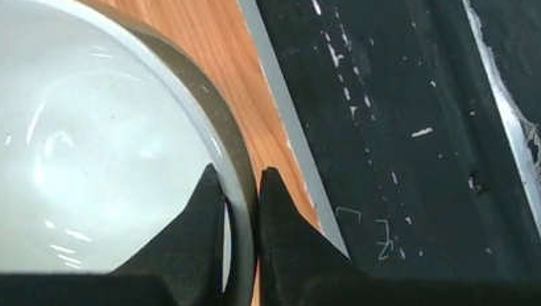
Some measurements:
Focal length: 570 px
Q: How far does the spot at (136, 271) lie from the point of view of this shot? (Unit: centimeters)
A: It's roughly 8.1cm from the lens.
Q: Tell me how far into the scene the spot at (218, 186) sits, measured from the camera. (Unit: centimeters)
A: I'd say 12.0cm.
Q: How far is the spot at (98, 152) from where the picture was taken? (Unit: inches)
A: Close to 6.8in.
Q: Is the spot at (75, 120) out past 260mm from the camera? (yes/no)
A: No
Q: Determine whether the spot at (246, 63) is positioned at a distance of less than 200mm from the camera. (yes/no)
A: No
